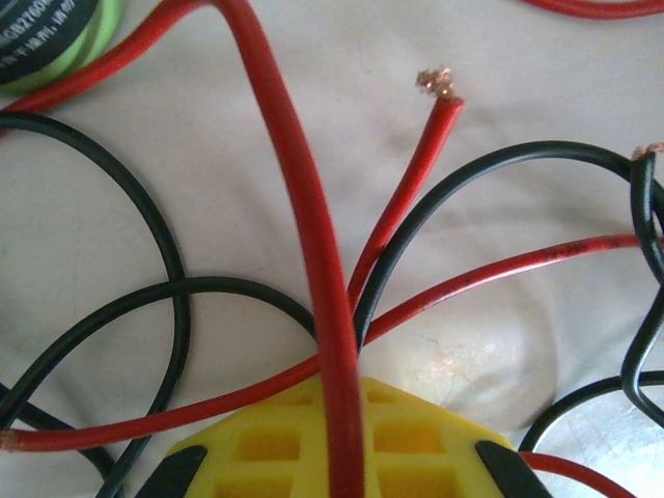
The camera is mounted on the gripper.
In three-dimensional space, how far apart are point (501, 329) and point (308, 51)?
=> roughly 81 mm
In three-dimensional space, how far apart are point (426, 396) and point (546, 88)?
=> roughly 81 mm
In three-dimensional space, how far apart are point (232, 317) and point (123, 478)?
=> roughly 45 mm
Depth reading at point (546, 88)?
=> roughly 97 mm
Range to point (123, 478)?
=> roughly 94 mm
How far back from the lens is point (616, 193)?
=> roughly 101 mm
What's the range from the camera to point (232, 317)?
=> roughly 97 mm
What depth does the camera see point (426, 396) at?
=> roughly 103 mm
